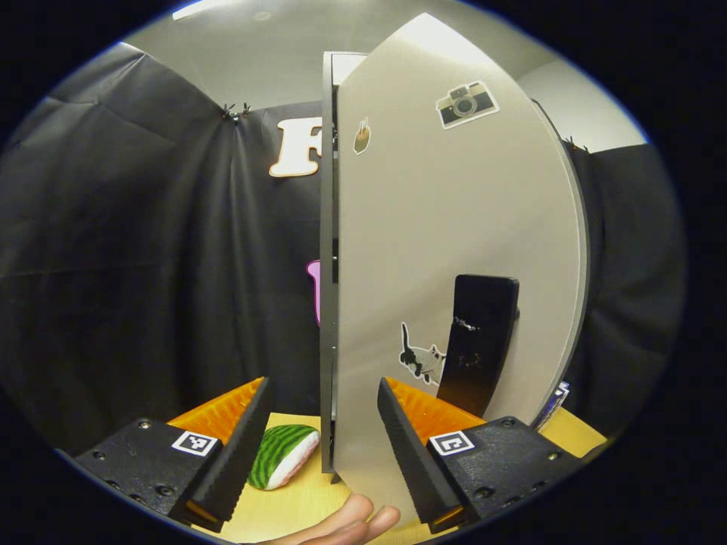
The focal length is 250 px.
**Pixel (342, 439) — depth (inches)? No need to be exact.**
11 in

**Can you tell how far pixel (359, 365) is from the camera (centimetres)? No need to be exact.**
25 cm

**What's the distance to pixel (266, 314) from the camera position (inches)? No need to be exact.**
30 in

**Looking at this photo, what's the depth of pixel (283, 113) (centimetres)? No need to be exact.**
70 cm

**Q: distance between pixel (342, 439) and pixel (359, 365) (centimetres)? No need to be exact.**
17 cm

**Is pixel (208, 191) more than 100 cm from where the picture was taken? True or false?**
false

